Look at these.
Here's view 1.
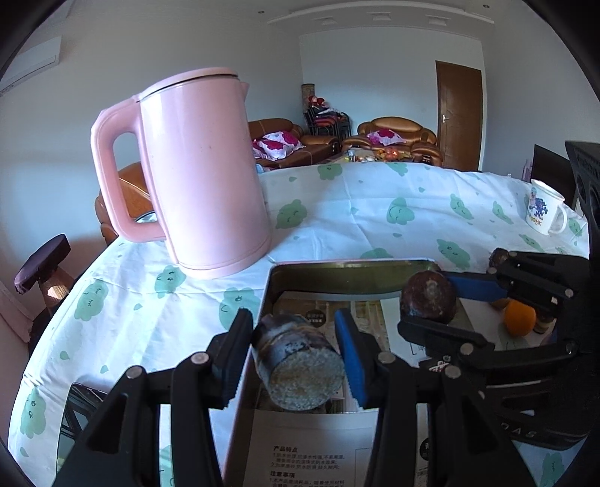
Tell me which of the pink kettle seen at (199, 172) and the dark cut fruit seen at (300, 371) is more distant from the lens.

pink kettle

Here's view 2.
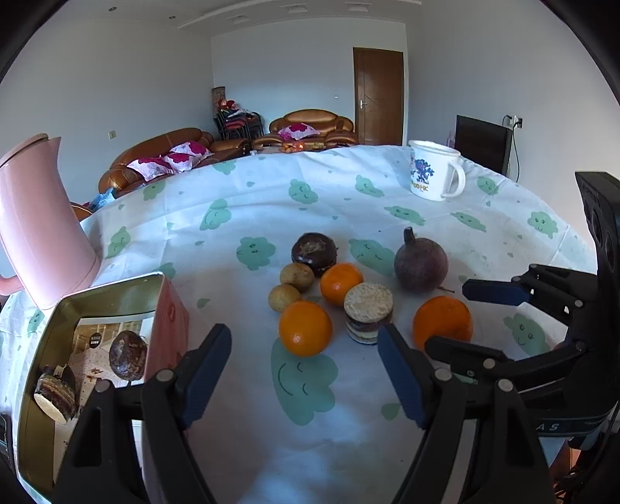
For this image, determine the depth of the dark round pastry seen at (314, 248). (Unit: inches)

8.6

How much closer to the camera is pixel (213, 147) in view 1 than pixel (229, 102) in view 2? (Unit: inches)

121.9

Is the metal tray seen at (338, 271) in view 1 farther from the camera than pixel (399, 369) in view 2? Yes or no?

Yes.

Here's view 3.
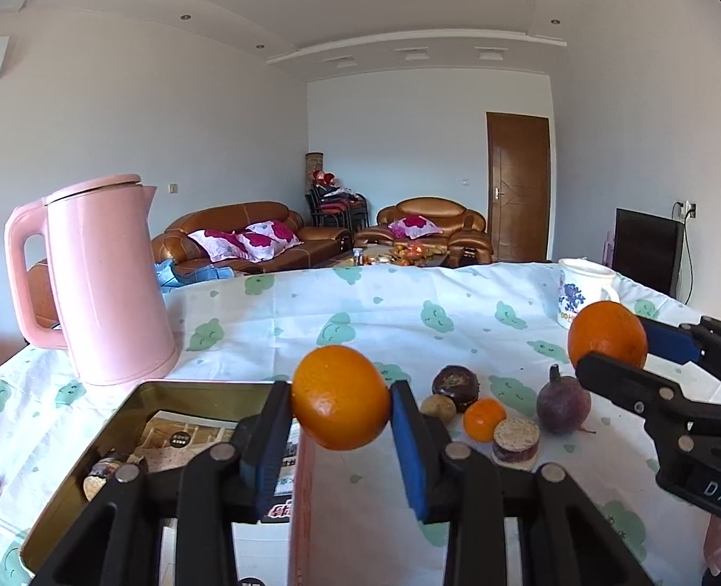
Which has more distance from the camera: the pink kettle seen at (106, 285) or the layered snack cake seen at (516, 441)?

pink kettle

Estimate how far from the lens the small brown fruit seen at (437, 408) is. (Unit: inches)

9.5

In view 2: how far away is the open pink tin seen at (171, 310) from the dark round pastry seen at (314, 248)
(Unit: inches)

5.3

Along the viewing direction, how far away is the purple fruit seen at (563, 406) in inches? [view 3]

8.2

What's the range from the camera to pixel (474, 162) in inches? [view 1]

114.5

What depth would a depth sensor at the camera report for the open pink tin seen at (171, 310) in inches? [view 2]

6.1

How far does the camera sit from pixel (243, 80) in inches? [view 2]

126.0

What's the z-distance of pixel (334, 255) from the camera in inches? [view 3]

129.9

